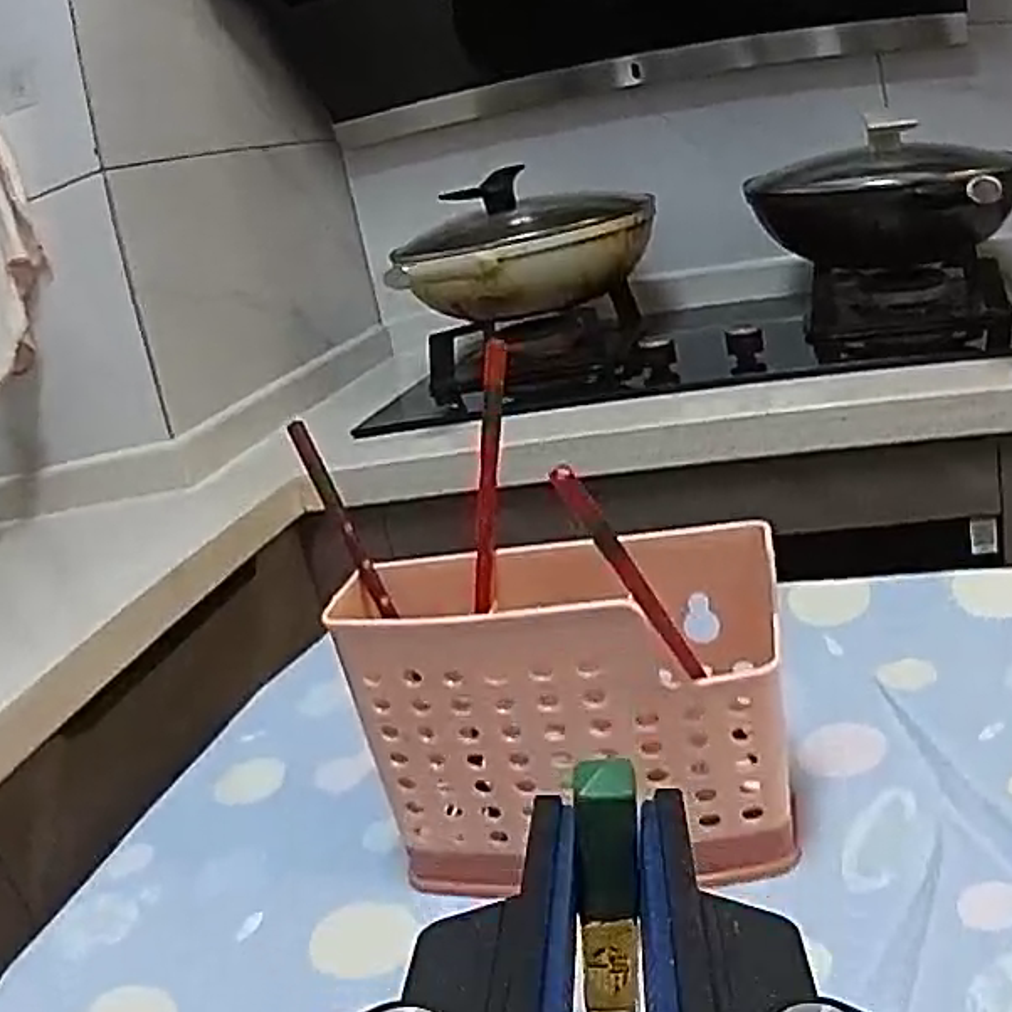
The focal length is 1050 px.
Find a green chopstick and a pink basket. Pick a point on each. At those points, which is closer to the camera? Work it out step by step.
Green chopstick: at (607, 790), depth ≈ 11.5 cm
Pink basket: at (565, 695), depth ≈ 41.6 cm
Depths: 11.5 < 41.6
Closer to the camera: green chopstick
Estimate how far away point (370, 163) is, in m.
1.45
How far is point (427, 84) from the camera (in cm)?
130.9
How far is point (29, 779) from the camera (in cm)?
64.1
